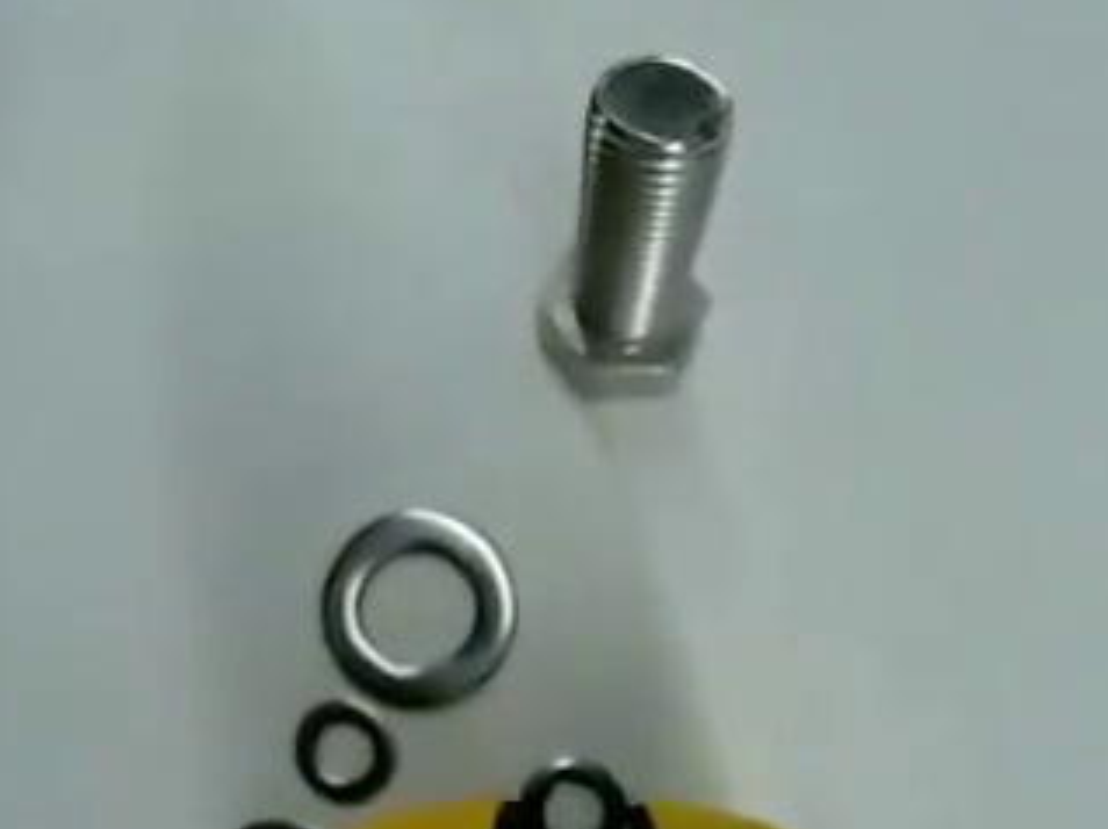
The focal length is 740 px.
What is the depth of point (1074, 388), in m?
0.141
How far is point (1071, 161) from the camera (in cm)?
16.1
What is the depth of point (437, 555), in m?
0.132
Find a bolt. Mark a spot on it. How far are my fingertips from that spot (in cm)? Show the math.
Where the fingertips would meet: pixel (566, 823), depth ≈ 12.5 cm
Bolt: pixel (642, 207), depth ≈ 9.2 cm
Ahead = object depth − fingertip depth = 9.2 − 12.5 = -3.3 cm
Right of the fingertips ≈ 0.9 cm
Down from the fingertips ≈ -9.8 cm
Straight-line distance = √(ahead² + right² + down²) = √((-3.3)² + 0.9² + (-9.8)²) = 10.4 cm
